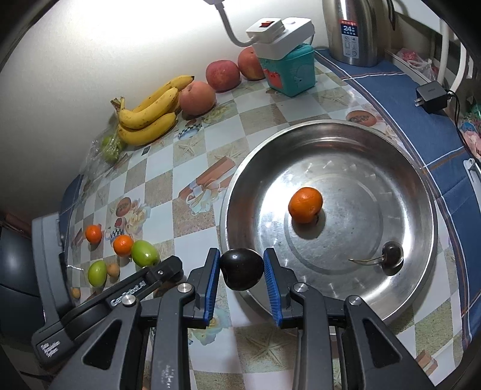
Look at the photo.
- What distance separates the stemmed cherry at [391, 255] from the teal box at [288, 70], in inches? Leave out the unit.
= 10.9
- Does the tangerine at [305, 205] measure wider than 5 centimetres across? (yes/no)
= no
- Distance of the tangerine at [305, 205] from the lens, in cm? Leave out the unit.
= 16.1
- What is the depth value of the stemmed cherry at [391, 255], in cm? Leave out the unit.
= 12.8
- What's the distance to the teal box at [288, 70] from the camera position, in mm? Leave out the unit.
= 217
